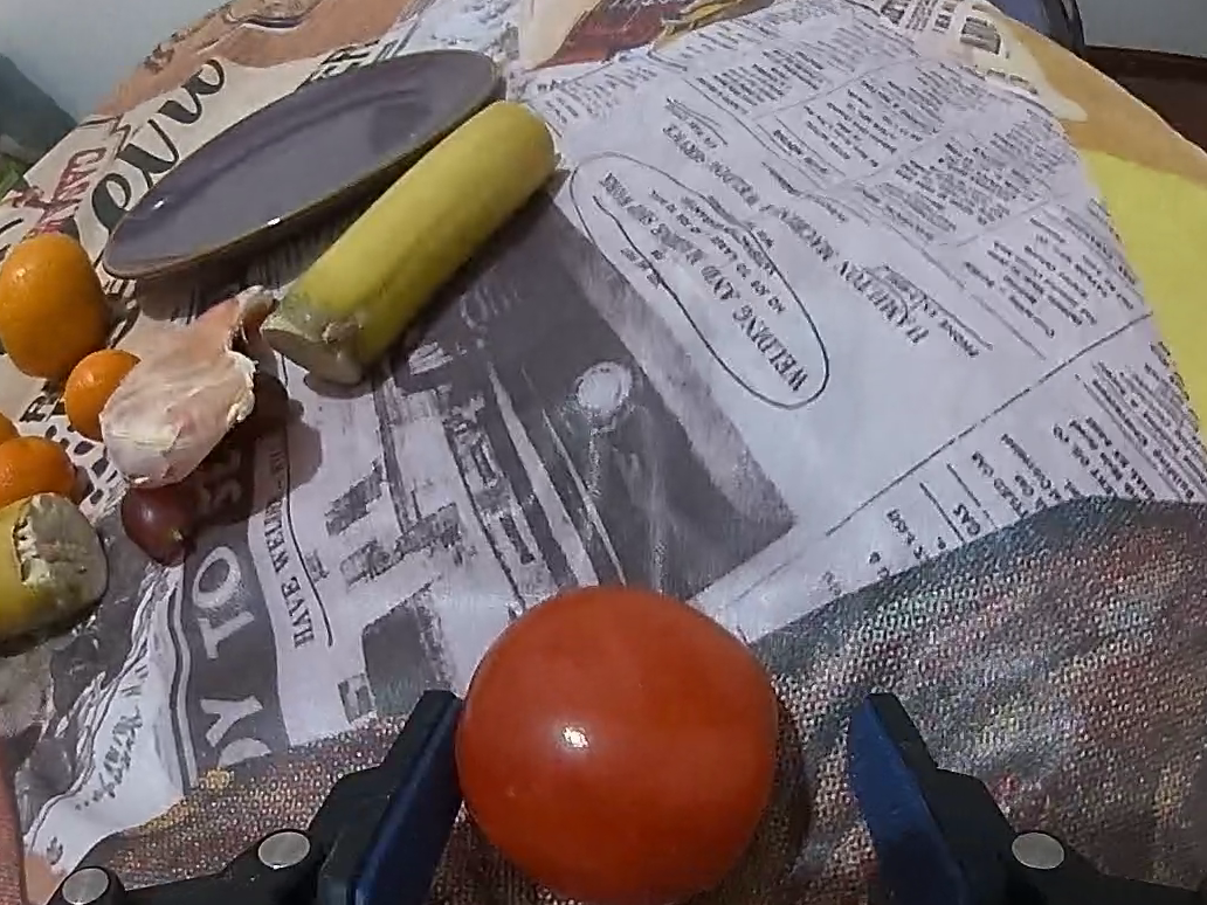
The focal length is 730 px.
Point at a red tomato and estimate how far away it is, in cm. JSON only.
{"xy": [620, 725], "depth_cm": 8.8}
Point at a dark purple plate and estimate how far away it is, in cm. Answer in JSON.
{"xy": [328, 144], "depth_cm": 28.0}
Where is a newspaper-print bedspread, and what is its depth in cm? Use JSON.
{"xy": [822, 360], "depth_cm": 15.1}
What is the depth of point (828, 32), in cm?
23.9
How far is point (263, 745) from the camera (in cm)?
12.6
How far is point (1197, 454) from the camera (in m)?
0.124
